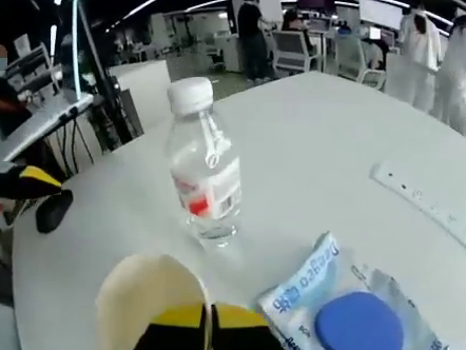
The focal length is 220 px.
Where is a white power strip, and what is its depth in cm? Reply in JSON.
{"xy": [387, 176], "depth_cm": 27.7}
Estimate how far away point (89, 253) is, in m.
0.275
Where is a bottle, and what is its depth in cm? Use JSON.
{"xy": [201, 153], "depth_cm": 16.0}
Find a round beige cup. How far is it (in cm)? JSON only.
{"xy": [138, 298], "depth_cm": 11.7}
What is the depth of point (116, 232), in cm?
29.5
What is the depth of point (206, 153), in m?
0.161
